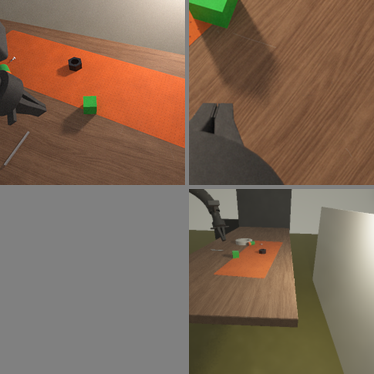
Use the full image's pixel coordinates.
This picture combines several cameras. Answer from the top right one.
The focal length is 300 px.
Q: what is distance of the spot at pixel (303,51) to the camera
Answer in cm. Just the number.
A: 25.4
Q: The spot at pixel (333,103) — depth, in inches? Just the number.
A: 9.7
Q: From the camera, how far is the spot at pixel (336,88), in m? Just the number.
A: 0.249
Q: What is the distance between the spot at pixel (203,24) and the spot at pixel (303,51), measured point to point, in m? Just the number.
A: 0.090
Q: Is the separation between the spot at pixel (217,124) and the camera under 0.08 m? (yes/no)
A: No.
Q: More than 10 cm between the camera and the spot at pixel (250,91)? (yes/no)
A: Yes.
